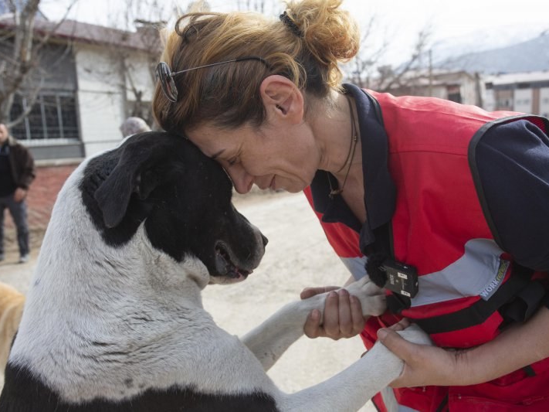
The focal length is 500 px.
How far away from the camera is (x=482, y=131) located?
1619 mm

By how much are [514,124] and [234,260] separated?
4.27 ft

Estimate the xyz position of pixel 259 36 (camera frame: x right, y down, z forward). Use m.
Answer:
(-0.06, -0.63, 1.86)

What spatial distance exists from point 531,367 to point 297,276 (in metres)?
4.53

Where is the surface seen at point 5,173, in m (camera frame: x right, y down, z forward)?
(-4.86, -0.59, 9.05)

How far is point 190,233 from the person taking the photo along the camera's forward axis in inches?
82.3

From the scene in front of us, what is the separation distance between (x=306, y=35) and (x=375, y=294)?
48.7 inches

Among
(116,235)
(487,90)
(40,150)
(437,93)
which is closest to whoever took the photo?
(116,235)

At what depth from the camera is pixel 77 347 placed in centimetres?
177

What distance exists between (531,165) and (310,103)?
814 mm

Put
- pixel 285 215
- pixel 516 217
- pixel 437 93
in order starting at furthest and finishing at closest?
pixel 437 93 > pixel 285 215 > pixel 516 217

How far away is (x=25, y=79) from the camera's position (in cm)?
1313

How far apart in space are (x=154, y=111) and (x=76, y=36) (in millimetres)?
19108

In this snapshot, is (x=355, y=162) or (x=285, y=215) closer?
(x=355, y=162)

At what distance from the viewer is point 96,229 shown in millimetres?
1908

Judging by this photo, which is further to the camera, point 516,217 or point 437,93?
point 437,93

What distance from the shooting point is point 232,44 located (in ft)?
5.97

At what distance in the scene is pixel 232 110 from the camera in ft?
6.12

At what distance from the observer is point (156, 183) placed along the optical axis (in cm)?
204

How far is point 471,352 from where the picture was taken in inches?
75.1

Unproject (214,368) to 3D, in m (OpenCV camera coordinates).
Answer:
(-0.23, 0.61, 1.87)

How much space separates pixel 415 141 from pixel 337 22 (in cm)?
55

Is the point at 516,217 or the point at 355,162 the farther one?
the point at 355,162
